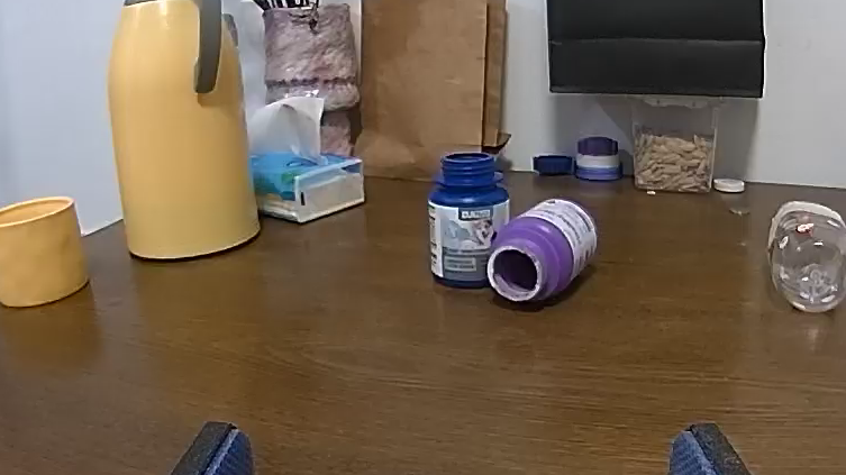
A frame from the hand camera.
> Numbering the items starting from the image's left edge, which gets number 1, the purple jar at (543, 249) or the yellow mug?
the yellow mug
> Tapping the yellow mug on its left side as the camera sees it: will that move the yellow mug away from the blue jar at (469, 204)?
no
